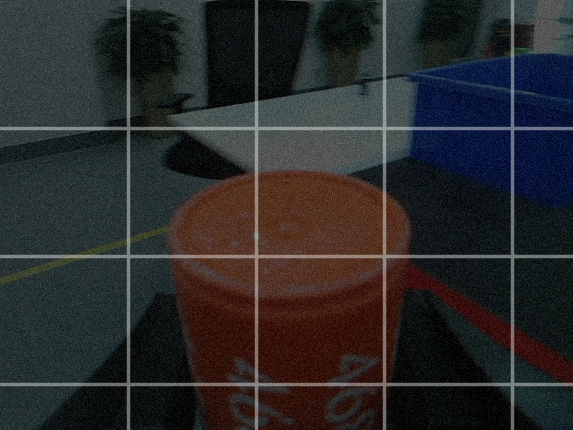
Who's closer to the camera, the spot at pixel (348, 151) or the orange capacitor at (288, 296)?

orange capacitor at (288, 296)

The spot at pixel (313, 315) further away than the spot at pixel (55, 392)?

Nope

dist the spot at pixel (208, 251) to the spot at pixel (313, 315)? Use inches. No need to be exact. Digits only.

1

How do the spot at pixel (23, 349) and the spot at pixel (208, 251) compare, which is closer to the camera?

spot at pixel (208, 251)

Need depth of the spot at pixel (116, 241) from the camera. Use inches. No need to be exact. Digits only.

92

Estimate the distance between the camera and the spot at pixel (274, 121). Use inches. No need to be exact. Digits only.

50

